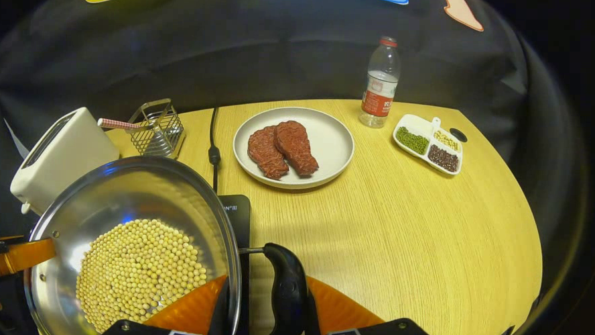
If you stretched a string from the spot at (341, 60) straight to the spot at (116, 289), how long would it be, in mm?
618
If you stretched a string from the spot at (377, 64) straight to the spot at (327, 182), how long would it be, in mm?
273
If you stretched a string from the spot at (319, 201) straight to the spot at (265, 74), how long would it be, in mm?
356
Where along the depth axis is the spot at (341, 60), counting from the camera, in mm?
453
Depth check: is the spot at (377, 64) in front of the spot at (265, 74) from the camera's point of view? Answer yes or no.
yes
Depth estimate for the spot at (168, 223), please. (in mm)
194
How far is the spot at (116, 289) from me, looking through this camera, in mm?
126
